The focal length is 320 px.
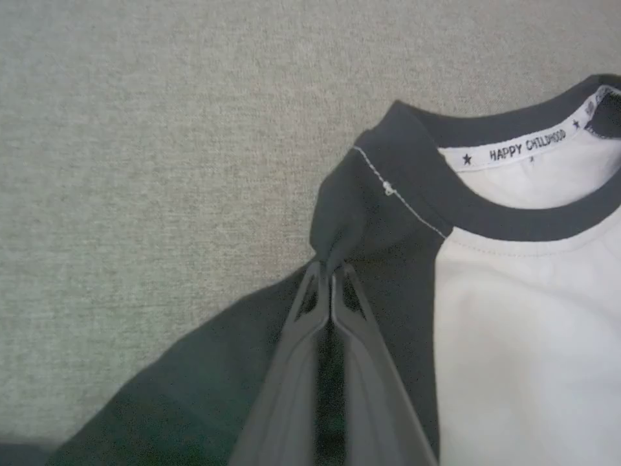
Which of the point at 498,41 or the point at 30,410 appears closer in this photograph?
the point at 30,410

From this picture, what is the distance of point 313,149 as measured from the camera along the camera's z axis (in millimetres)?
134

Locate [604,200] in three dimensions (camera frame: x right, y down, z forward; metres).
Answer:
(0.139, -0.015, 0.136)

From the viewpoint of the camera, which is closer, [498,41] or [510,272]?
[510,272]

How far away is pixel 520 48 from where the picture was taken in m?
0.172

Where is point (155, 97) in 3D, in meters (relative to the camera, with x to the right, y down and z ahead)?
(-0.065, -0.057, 0.138)

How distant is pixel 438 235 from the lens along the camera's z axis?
0.128m

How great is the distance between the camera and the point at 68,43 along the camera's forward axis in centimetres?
14.6

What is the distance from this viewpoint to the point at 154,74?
142mm

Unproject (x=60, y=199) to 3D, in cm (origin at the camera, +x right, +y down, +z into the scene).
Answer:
(-9.0, -1.2, 12.1)

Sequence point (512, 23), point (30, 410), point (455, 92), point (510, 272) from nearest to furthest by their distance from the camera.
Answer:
1. point (30, 410)
2. point (510, 272)
3. point (455, 92)
4. point (512, 23)

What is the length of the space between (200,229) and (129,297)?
32 mm

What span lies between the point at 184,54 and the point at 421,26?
0.411ft

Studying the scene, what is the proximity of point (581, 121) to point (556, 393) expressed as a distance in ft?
0.429

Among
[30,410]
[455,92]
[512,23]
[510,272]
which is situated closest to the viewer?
[30,410]

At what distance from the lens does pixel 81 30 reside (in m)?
0.149

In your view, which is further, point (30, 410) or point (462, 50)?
point (462, 50)

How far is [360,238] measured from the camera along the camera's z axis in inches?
4.57

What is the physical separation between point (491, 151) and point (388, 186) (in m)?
0.057

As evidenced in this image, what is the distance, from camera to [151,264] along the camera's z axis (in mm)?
116

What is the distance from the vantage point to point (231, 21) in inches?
6.20

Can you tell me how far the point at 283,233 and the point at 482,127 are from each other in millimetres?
102

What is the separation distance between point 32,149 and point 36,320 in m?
0.065
